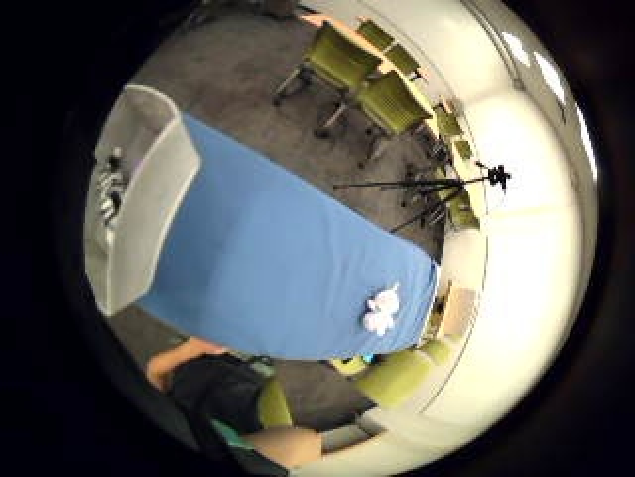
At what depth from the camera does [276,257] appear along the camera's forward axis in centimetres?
31.1

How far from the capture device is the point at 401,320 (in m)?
0.541

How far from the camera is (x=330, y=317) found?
0.376 m

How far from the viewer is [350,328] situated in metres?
0.409

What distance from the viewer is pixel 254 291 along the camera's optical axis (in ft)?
0.926

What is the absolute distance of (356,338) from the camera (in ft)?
1.383

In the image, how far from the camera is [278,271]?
311mm

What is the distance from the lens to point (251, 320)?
0.272 m

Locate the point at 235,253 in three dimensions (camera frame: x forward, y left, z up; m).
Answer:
(0.264, 0.170, -0.046)

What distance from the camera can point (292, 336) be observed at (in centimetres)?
32.0

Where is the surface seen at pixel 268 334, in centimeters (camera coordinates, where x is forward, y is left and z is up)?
(29.0, 12.4, -24.5)

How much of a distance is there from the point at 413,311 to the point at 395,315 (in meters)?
0.156

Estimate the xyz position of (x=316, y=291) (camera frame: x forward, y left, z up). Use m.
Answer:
(0.358, 0.015, -0.154)
